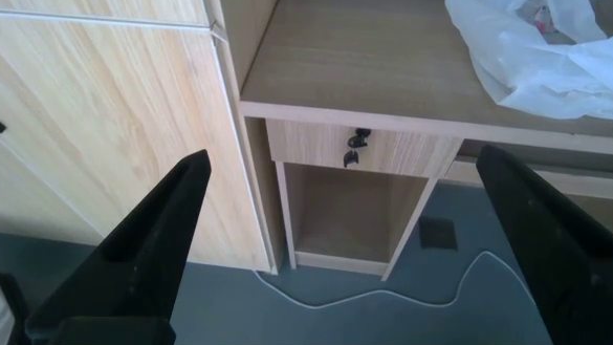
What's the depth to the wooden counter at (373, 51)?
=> It's roughly 52.1 cm from the lens.
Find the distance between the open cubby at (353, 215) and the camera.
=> Its depth is about 96.7 cm.
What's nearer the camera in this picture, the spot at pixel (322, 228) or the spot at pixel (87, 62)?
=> Should be the spot at pixel (87, 62).
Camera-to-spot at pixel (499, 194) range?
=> 11.8 cm, roughly.
